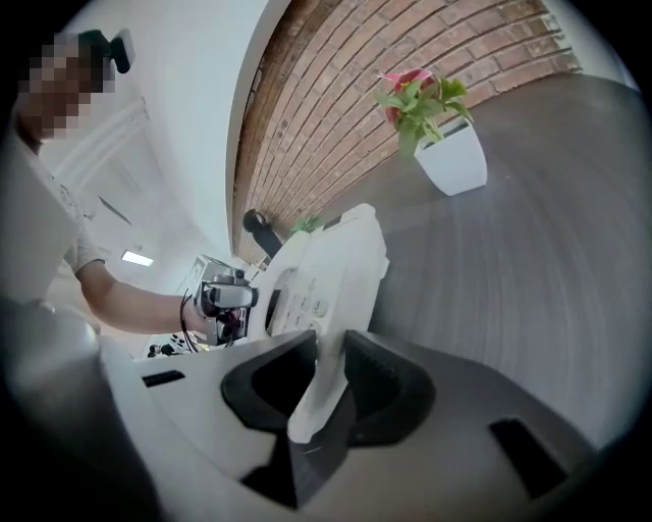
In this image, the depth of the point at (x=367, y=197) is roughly 15.4 inches.
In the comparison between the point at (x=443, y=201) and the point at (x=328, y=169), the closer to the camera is the point at (x=443, y=201).
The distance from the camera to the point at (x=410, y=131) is 4.8 inches.
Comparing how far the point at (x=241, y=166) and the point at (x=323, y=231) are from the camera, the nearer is the point at (x=323, y=231).
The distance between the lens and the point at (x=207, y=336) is 7.8 inches.
